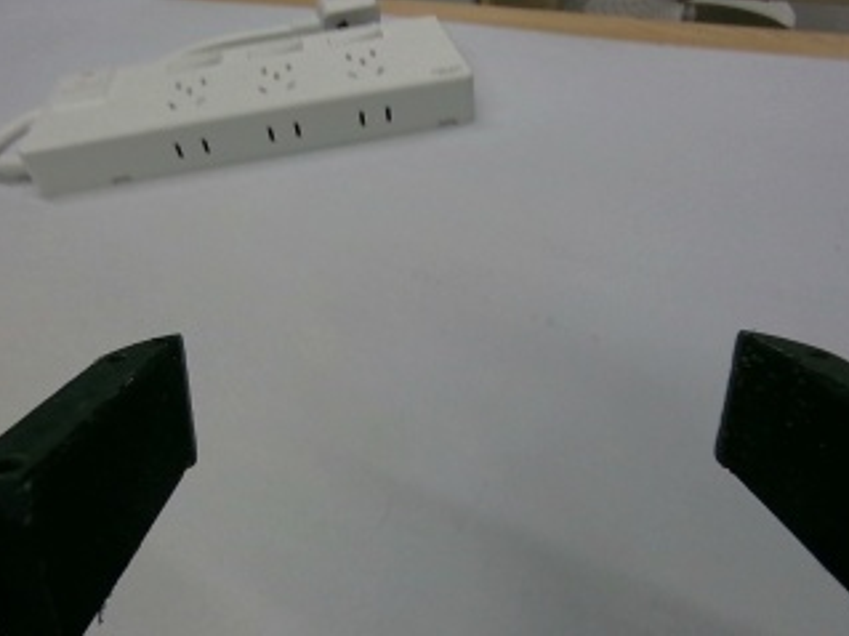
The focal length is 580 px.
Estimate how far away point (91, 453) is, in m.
0.07
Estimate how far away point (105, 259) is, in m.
0.24
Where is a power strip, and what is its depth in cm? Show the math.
Position in the image: (294, 94)
Edge pixels: (23, 140), (463, 63)
Apparent span = √((463 − 23)² + (140 − 63)²) = 447 px
Real span ≈ 21.1 cm
Distance from the camera = focal length × real span / apparent span = 580 × 21.1 / 447 = 27.4 cm
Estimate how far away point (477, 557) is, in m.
0.14
